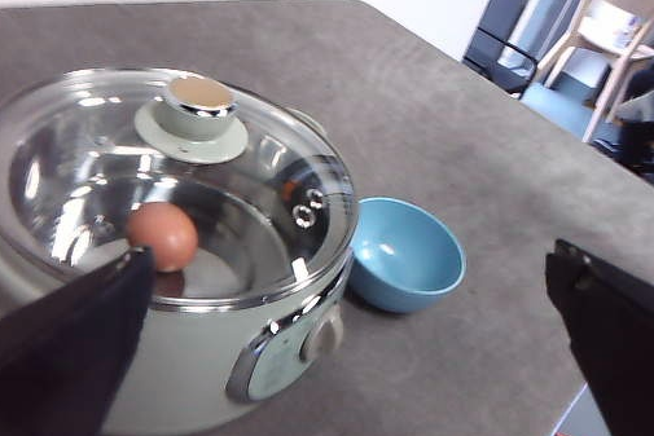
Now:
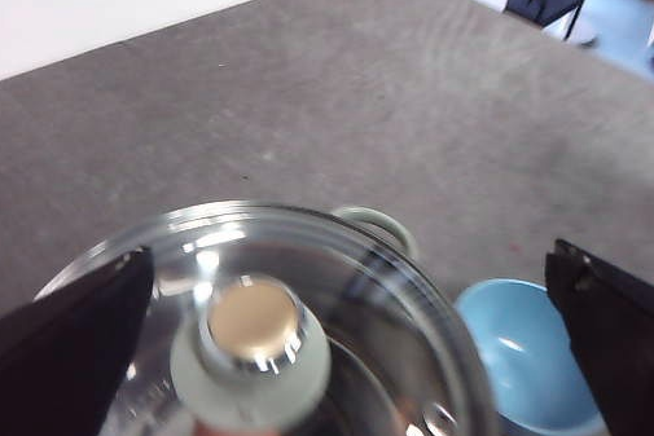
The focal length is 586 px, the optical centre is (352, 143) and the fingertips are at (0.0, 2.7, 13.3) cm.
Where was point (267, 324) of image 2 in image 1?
[209, 98]
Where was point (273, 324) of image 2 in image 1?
[214, 98]
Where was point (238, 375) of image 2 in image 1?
[184, 121]
